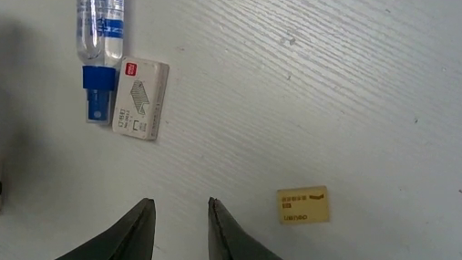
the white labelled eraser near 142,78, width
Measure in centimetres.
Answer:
roughly 3.2cm
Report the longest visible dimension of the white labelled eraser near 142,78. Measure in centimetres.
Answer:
roughly 5.4cm
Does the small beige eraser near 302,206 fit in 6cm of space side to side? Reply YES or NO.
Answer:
YES
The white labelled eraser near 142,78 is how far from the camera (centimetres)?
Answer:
roughly 24.7cm
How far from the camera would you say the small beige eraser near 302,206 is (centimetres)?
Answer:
roughly 23.5cm
